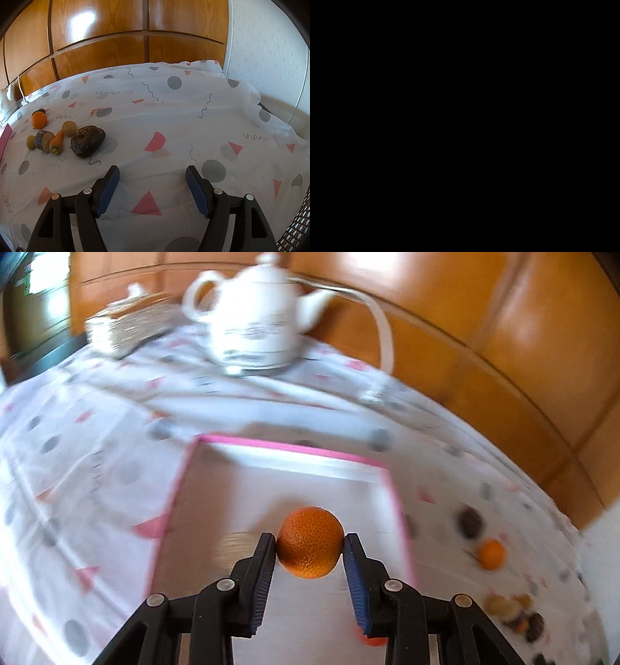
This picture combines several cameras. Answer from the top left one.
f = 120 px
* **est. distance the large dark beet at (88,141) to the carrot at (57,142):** 58mm
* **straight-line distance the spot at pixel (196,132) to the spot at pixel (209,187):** 99mm
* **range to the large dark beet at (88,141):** 123mm
